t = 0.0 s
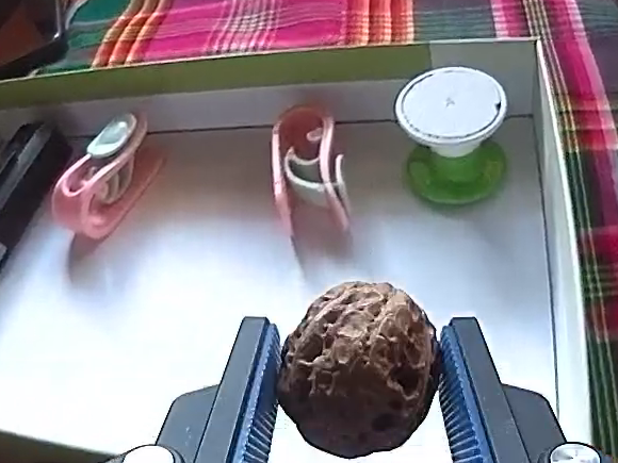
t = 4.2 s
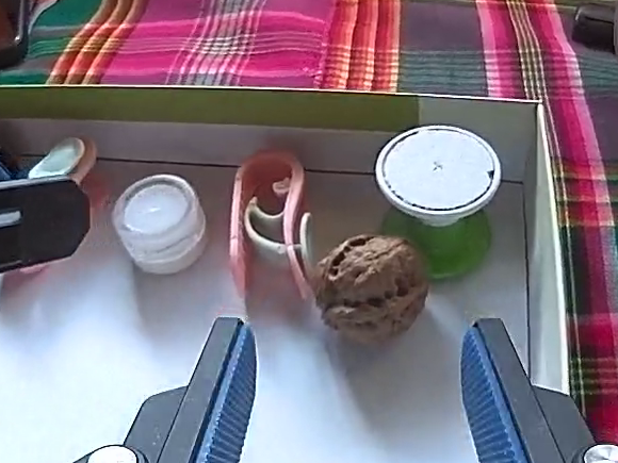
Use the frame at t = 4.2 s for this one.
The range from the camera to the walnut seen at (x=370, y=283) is 161mm.
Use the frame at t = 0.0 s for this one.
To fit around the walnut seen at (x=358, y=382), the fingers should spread 27mm.
